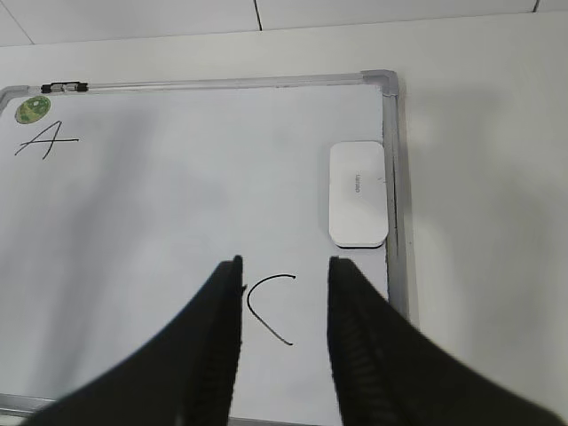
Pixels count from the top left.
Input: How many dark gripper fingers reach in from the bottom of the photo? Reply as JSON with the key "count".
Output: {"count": 2}
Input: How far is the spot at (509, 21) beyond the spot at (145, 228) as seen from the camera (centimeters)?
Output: About 8.9 cm.
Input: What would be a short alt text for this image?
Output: Gripper over a marked whiteboard
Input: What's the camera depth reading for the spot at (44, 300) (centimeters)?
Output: About 49.4 cm.
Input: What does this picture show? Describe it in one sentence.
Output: Two dark gripper fingers reach over a grey-framed whiteboard with black pen marks, a white rounded rectangular object on it and a small green item near one corner.
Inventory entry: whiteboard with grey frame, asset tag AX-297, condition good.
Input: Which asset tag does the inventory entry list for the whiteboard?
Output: The whiteboard's asset tag is AX-297.
